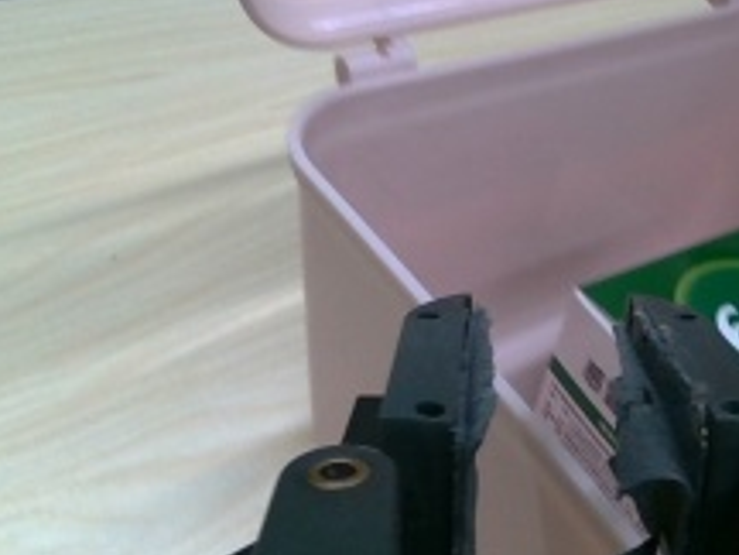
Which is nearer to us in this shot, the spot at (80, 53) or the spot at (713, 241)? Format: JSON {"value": "spot at (713, 241)"}
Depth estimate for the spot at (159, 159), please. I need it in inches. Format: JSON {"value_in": 14.7}
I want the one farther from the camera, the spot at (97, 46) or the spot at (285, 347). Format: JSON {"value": "spot at (97, 46)"}
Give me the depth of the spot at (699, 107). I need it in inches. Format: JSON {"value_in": 10.3}
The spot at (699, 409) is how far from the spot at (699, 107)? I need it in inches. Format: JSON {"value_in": 8.8}
